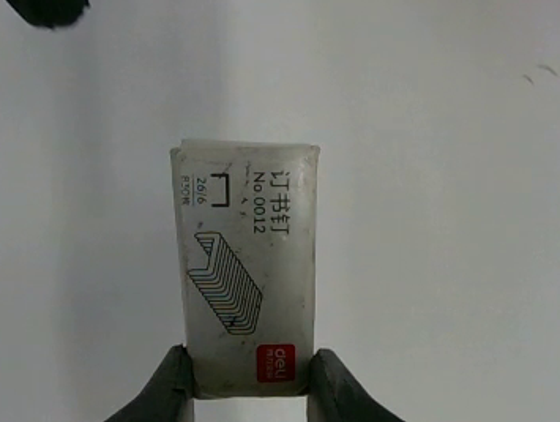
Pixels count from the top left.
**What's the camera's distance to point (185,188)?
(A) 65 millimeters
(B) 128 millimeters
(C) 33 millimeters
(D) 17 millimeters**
(B)

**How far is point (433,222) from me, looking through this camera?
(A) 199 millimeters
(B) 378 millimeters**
(B)

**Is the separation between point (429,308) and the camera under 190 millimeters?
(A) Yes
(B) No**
(B)

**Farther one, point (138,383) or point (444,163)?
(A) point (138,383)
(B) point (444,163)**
(B)

